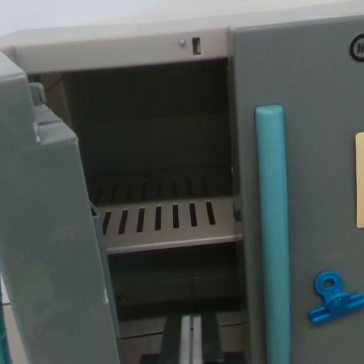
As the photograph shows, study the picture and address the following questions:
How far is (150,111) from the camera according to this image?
60.4 centimetres

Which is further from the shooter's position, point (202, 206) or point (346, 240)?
point (202, 206)

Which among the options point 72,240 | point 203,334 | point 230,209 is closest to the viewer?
point 203,334

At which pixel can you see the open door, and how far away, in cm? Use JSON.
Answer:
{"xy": [38, 227], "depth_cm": 21.6}

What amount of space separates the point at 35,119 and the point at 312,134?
0.209m

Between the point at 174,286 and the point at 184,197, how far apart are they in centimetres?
18.5

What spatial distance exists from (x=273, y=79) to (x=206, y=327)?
226 millimetres

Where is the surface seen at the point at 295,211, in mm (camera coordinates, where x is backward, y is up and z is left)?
(-357, -23, -88)

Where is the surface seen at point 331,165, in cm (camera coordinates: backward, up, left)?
(-34.9, 1.2, -11.3)

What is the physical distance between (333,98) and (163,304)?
15.54 inches

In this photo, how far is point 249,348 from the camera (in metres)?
0.408

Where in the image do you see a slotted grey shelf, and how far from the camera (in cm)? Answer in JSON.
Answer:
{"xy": [167, 224], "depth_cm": 46.9}

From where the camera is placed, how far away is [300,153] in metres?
0.343

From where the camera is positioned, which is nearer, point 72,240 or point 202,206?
point 72,240

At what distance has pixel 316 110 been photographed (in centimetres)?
33.3

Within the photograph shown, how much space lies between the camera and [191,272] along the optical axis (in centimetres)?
66.0

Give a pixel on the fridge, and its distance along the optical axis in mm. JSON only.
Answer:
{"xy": [312, 83], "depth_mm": 327}

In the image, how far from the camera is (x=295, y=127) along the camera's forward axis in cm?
33.6

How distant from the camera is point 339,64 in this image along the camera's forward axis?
325 mm

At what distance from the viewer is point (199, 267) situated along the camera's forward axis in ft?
2.163
